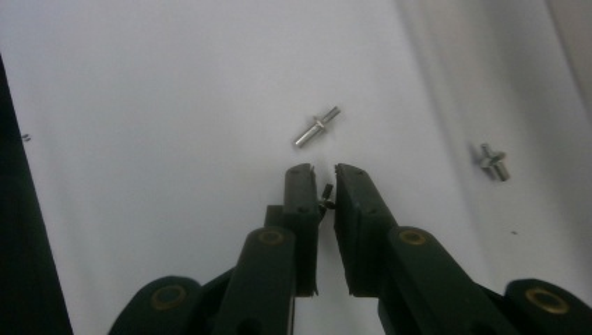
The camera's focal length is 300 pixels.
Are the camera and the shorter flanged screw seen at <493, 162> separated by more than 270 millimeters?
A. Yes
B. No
B. No
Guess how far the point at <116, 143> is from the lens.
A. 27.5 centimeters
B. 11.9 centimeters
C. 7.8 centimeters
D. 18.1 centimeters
B. 11.9 centimeters
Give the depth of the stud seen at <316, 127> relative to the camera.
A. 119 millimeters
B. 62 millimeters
A. 119 millimeters
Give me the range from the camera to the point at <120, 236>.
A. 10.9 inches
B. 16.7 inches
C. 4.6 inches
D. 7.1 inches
C. 4.6 inches
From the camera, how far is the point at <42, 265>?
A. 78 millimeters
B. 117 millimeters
B. 117 millimeters
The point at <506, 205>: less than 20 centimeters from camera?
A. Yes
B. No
A. Yes
